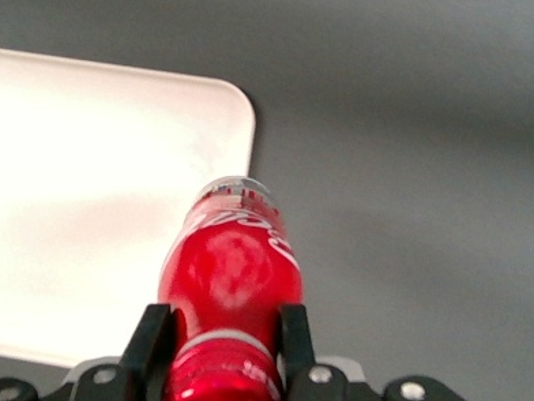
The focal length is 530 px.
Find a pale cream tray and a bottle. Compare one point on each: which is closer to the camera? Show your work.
Pale cream tray: at (15, 186), depth: about 45.6 cm
Bottle: at (225, 296), depth: about 13.9 cm
Comparison: 13.9 < 45.6
Answer: bottle
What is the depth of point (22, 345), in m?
0.458
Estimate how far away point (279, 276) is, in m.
0.153
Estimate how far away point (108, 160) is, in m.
0.452
